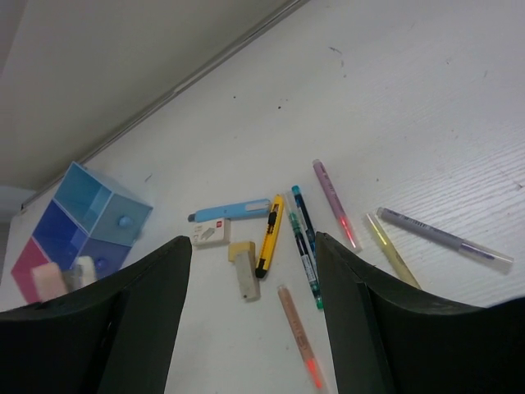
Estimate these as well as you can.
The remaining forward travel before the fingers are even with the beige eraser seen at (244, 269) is 3.9 inches.
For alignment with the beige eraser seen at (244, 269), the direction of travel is left.
